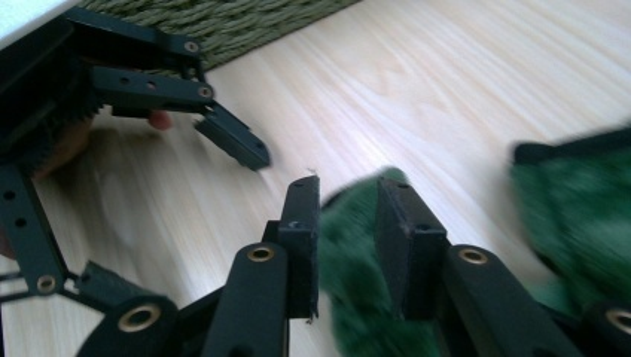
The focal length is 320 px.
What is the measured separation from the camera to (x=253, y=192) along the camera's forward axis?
18.0cm

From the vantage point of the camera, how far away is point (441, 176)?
17.4 cm

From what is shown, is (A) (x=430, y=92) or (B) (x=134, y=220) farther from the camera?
(A) (x=430, y=92)

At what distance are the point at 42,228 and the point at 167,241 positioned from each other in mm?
61

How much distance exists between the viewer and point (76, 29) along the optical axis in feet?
0.42

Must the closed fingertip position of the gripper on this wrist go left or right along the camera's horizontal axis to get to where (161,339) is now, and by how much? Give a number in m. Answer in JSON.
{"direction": "left", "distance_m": 0.033}

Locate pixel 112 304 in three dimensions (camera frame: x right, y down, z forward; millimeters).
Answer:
(-78, 49, 124)

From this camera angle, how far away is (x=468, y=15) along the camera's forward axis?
23.2 cm

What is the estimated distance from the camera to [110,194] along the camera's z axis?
0.19m

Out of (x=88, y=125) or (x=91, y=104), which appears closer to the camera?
(x=91, y=104)

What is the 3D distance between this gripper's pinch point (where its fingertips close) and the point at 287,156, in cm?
8.2

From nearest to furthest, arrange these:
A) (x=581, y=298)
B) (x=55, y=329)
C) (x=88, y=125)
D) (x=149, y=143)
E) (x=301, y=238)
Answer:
(x=301, y=238)
(x=581, y=298)
(x=55, y=329)
(x=88, y=125)
(x=149, y=143)

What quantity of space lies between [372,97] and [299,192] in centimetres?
13.4

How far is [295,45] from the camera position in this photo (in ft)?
0.76

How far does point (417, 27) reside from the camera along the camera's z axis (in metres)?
0.23

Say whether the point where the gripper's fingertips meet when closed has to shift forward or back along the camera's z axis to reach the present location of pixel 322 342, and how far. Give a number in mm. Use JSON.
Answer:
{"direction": "forward", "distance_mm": 29}

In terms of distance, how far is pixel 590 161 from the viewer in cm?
13.0

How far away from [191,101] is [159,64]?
0.081ft

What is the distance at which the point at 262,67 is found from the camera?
0.23 metres

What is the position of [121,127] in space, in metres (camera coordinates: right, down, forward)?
(-0.128, -0.034, 0.212)

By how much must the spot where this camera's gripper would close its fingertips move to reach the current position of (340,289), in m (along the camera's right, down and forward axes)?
(0.001, 0.039, 0.020)

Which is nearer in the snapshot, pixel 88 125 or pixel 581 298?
pixel 581 298

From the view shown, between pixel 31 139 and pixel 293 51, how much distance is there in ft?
0.53

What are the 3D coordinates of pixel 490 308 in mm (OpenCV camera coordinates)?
(29, 22, 53)

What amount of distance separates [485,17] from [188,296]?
0.26 meters

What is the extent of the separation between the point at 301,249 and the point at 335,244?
0.201ft

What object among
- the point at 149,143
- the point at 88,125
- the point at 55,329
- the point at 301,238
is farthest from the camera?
the point at 149,143
